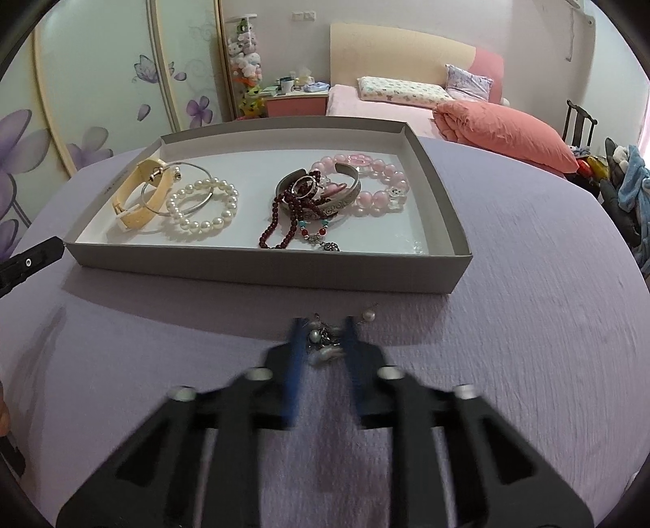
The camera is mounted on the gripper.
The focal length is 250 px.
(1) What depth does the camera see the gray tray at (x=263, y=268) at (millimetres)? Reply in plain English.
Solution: The distance from the camera to the gray tray at (x=263, y=268) is 132 millimeters.
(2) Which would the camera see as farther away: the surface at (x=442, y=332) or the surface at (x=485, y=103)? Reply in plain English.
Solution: Between the surface at (x=442, y=332) and the surface at (x=485, y=103), the object deeper in the scene is the surface at (x=485, y=103).
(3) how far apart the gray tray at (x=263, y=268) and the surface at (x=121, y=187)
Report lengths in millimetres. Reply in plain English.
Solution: From the gray tray at (x=263, y=268) to the surface at (x=121, y=187) it is 199 millimeters.
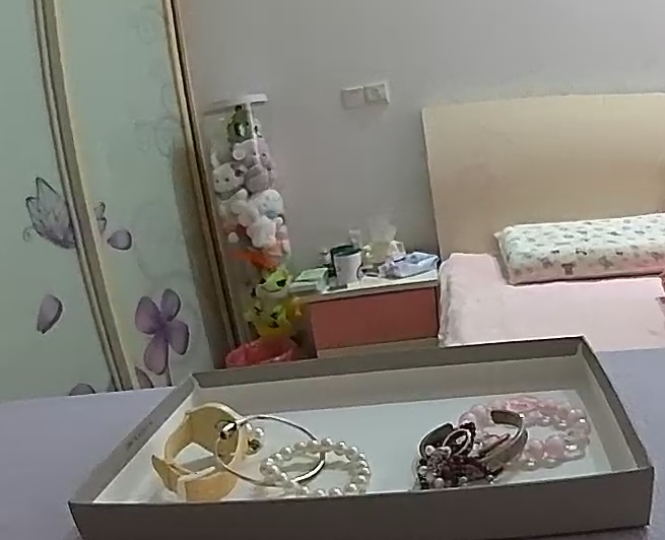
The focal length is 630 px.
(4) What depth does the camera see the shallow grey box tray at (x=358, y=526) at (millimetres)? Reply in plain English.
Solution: The distance from the camera to the shallow grey box tray at (x=358, y=526) is 296 millimeters.
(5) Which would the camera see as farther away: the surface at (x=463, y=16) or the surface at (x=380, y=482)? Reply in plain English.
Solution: Between the surface at (x=463, y=16) and the surface at (x=380, y=482), the object deeper in the scene is the surface at (x=463, y=16).
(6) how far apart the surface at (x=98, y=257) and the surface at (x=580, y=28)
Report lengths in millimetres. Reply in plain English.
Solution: From the surface at (x=98, y=257) to the surface at (x=580, y=28) it is 1852 millimeters.
